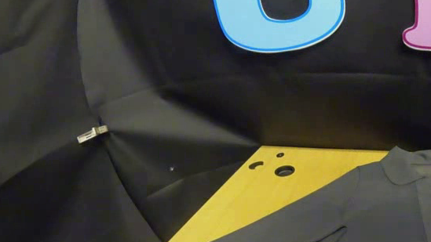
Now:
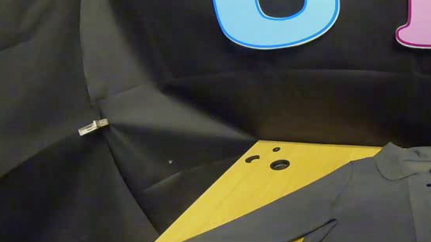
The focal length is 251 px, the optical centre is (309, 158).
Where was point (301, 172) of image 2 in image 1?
[306, 178]
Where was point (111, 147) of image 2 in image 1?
[110, 154]
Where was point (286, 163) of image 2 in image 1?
[291, 169]
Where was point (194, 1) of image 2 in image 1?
[194, 3]
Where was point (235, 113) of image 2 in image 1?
[238, 118]
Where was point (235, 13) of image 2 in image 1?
[237, 16]
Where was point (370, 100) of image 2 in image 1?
[376, 104]
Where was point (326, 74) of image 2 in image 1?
[332, 77]
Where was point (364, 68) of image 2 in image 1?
[370, 71]
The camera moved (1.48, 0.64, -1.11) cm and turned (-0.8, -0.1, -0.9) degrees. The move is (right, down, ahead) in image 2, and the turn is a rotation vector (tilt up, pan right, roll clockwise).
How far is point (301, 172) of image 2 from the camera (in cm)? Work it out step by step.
Match in image 1: (306, 178)
Lens distortion: small
Without the rotation = (306, 178) rotated by (0.8, 0.1, 0.9) degrees = (306, 174)
Disparity in x = 306 - 301 = 5 px, too small to triangulate
Estimated depth ≈ 64.6 cm
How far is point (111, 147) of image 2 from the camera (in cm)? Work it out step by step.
Match in image 1: (110, 154)
Lens distortion: too large to triangulate
Estimated depth ≈ 62.1 cm
